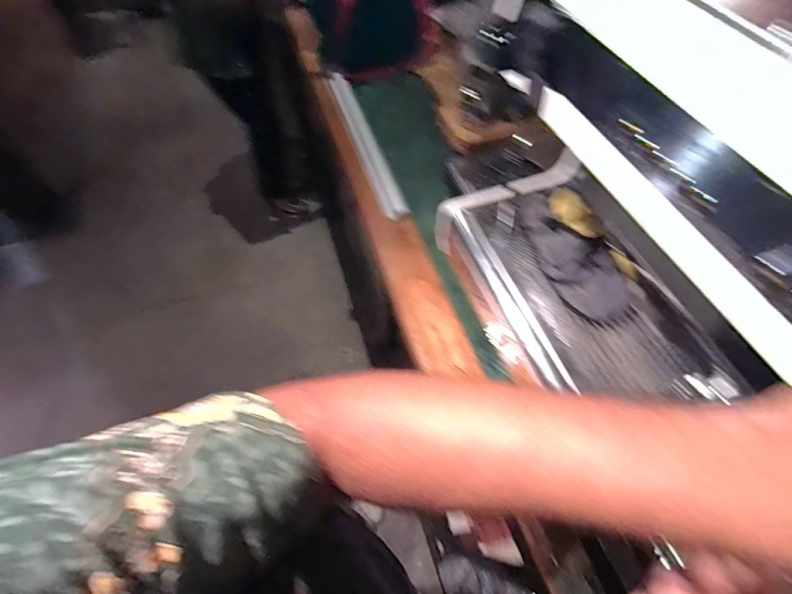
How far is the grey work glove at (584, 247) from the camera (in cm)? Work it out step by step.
Opposite edges: (529, 195), (622, 319)
Physical size ≈ 21.1 cm
Size in pixels = √((622 − 529)² + (319 − 195)²) = 155 px
Focal length ≈ 370 px
Distance = focal length × physical size / size in pixels = 370 × 21.1 / 155 = 50.4 cm
